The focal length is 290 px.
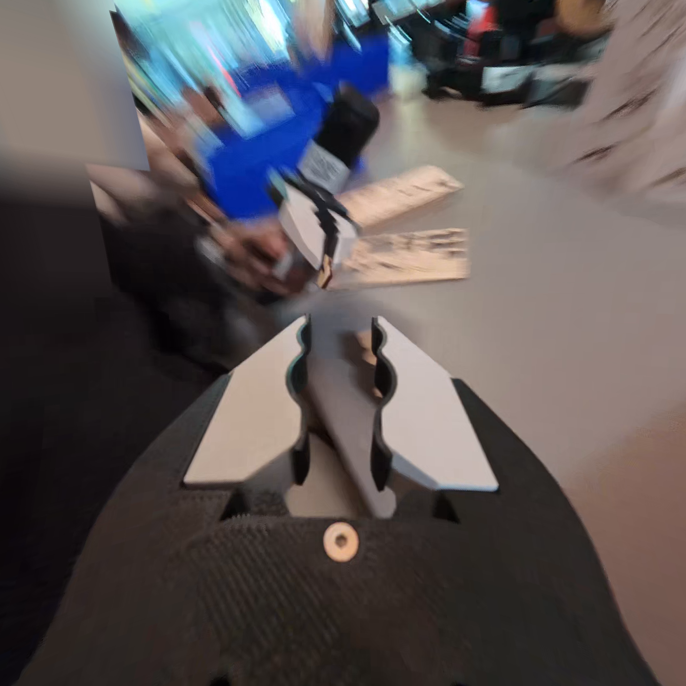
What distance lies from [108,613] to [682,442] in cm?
28.1

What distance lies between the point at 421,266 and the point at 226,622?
0.336 m

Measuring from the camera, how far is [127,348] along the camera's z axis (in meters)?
0.254

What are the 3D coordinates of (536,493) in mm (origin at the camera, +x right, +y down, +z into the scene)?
(41, 32, 61)

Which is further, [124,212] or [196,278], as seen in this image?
[124,212]

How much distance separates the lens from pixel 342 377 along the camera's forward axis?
0.882 ft

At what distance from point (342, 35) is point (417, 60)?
1.794 m

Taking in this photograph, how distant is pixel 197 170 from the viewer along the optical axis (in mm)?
942

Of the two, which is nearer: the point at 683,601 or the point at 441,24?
the point at 683,601

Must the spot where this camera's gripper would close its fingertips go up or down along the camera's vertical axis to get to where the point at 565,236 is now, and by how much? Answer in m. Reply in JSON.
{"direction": "up", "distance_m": 0.099}

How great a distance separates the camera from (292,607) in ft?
0.140

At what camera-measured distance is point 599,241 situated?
0.951ft

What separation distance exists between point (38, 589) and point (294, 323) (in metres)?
0.207

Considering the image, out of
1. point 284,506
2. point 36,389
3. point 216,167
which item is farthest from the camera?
point 216,167

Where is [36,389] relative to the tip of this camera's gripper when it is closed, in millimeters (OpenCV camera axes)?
(-195, 44, 31)

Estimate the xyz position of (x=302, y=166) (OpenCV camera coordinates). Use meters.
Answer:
(-0.040, -0.172, 0.281)

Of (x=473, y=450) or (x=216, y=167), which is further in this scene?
(x=216, y=167)

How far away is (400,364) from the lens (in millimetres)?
99

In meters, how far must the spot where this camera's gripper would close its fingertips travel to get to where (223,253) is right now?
0.208

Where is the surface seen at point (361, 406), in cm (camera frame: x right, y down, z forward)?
(1.6, 5.4, 24.5)

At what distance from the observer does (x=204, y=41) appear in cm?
332.0

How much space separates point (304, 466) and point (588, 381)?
234 mm

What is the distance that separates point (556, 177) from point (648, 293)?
0.215 metres

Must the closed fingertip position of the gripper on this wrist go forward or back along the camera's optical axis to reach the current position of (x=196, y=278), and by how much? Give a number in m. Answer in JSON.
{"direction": "forward", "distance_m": 0.215}

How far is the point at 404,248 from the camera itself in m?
0.363

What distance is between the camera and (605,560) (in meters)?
0.156

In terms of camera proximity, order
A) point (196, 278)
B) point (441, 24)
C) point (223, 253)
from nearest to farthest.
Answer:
point (223, 253) < point (196, 278) < point (441, 24)
